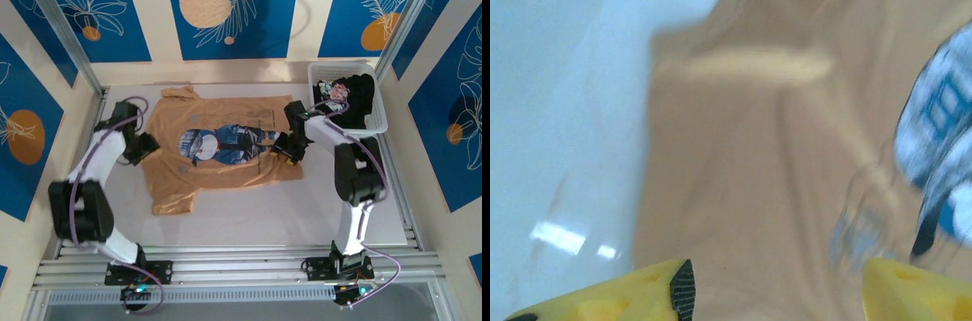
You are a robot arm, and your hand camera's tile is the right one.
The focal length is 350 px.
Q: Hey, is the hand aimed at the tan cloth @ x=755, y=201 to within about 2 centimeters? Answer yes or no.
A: No.
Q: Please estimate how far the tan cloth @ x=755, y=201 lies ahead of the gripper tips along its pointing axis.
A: 9.7 centimeters.
